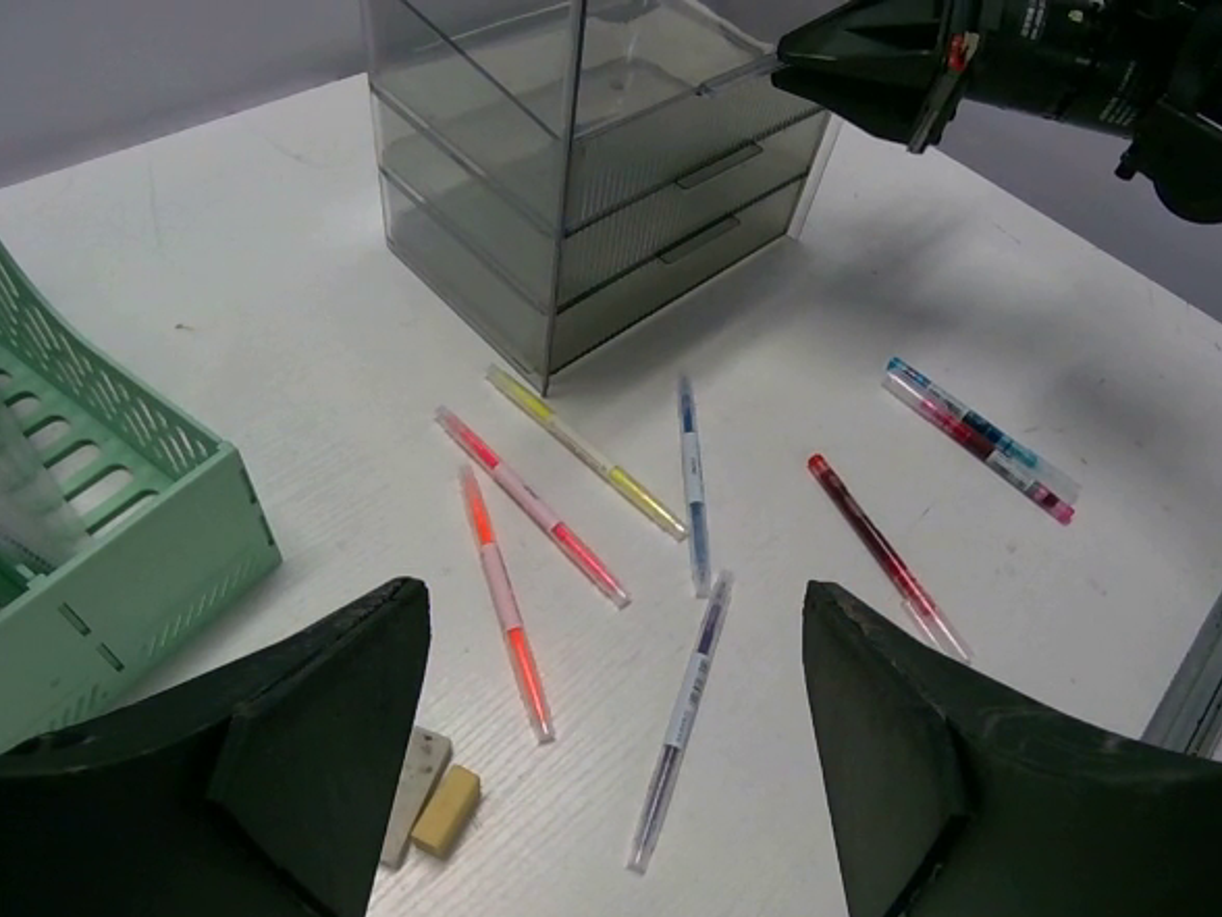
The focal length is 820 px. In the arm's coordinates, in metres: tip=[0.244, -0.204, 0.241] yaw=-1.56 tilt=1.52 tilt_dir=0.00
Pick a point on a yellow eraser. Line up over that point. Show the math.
Yellow eraser: at (437, 830)
Spot straight below the gripper: (534, 878)
Error right in the picture ≈ -0.040 m
Error up in the picture ≈ 0.012 m
Picture right, in the arm's axes = (cos(yaw), sin(yaw)) = (cos(-1.56), sin(-1.56)) = (0.011, -1.000)
Picture up, in the arm's axes = (-sin(yaw), cos(yaw)) = (1.000, 0.011)
Move = error right × picture right + error up × picture up = -0.040 × (0.011, -1.000) + 0.012 × (1.000, 0.011) = (0.012, 0.040) m
Goal = tip + move = (0.244, -0.204) + (0.012, 0.040) = (0.256, -0.164) m
Distance to move = √(0.012² + 0.040²) = 0.042 m
Lined up before moving (within 0.02 m)? 0.042 ≥ 0.02, so no
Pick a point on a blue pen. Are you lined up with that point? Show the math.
Blue pen: at (701, 560)
Spot straight below the gripper: (534, 878)
Error right in the picture ≈ 0.075 m
Error up in the picture ≈ 0.159 m
Picture right, in the arm's axes = (cos(yaw), sin(yaw)) = (cos(-1.56), sin(-1.56)) = (0.011, -1.000)
Picture up, in the arm's axes = (-sin(yaw), cos(yaw)) = (1.000, 0.011)
Move = error right × picture right + error up × picture up = 0.075 × (0.011, -1.000) + 0.159 × (1.000, 0.011) = (0.160, -0.073) m
Goal = tip + move = (0.244, -0.204) + (0.160, -0.073) = (0.404, -0.277) m
Distance to move = √(0.160² + (-0.073)²) = 0.176 m
Lined up (within 0.02 m)? 0.176 ≥ 0.02, so no
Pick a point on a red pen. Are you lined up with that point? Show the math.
Red pen: at (917, 601)
Spot straight below the gripper: (534, 878)
Error right in the picture ≈ 0.194 m
Error up in the picture ≈ 0.144 m
Picture right, in the arm's axes = (cos(yaw), sin(yaw)) = (cos(-1.56), sin(-1.56)) = (0.011, -1.000)
Picture up, in the arm's axes = (-sin(yaw), cos(yaw)) = (1.000, 0.011)
Move = error right × picture right + error up × picture up = 0.194 × (0.011, -1.000) + 0.144 × (1.000, 0.011) = (0.146, -0.192) m
Goal = tip + move = (0.244, -0.204) + (0.146, -0.192) = (0.390, -0.396) m
Distance to move = √(0.146² + (-0.192)²) = 0.241 m
Lined up (within 0.02 m)? 0.241 ≥ 0.02, so no
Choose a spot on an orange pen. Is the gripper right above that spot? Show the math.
Orange pen: at (497, 577)
Spot straight below the gripper: (534, 878)
Error right in the picture ≈ -0.030 m
Error up in the picture ≈ 0.137 m
Picture right, in the arm's axes = (cos(yaw), sin(yaw)) = (cos(-1.56), sin(-1.56)) = (0.011, -1.000)
Picture up, in the arm's axes = (-sin(yaw), cos(yaw)) = (1.000, 0.011)
Move = error right × picture right + error up × picture up = -0.030 × (0.011, -1.000) + 0.137 × (1.000, 0.011) = (0.137, 0.032) m
Goal = tip + move = (0.244, -0.204) + (0.137, 0.032) = (0.381, -0.172) m
Distance to move = √(0.137² + 0.032²) = 0.141 m
Lined up (within 0.02 m)? 0.141 ≥ 0.02, so no
